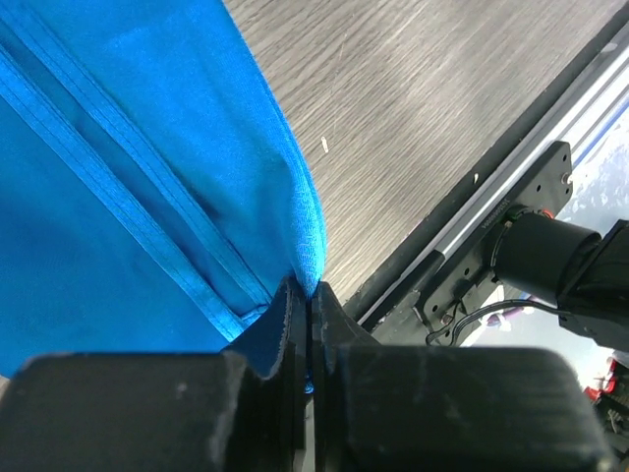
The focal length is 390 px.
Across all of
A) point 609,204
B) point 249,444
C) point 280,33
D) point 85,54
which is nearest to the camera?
point 249,444

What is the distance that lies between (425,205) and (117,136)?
0.191 m

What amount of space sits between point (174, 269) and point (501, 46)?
24.8 centimetres

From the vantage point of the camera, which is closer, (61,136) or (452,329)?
(61,136)

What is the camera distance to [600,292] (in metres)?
0.236

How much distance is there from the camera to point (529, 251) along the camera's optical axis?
0.931 feet

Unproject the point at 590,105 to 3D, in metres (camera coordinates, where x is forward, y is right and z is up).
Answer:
(0.348, 0.251, 0.121)

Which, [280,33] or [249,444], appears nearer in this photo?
[249,444]

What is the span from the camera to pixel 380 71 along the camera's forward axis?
0.204 meters

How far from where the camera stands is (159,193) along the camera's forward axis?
0.159m

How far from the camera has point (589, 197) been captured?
41.1cm

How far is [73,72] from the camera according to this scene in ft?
0.442

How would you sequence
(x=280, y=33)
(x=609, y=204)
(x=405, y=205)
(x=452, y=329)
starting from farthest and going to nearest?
(x=609, y=204) → (x=452, y=329) → (x=405, y=205) → (x=280, y=33)

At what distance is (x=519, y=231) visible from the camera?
0.295 meters

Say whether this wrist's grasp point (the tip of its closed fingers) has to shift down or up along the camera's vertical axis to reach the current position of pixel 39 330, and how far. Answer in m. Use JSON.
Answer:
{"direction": "down", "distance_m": 0.019}

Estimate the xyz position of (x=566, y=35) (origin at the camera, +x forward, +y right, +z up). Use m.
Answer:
(0.292, 0.192, 0.154)

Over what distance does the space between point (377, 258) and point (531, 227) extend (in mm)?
131

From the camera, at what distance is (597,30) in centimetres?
31.3

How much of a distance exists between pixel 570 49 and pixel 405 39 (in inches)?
7.23

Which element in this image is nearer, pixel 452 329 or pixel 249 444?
pixel 249 444

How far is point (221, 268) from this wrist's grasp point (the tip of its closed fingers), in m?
0.048

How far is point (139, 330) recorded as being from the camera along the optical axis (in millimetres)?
172

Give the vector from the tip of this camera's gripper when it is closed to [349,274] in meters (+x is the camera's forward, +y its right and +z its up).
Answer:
(0.094, 0.025, -0.005)

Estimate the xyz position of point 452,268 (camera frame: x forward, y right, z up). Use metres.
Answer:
(0.292, 0.104, -0.023)

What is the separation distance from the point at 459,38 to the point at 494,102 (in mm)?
61

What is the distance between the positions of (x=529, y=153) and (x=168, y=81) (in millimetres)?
291

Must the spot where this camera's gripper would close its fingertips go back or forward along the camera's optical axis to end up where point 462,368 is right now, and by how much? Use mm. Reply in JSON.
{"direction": "back", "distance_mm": 117}
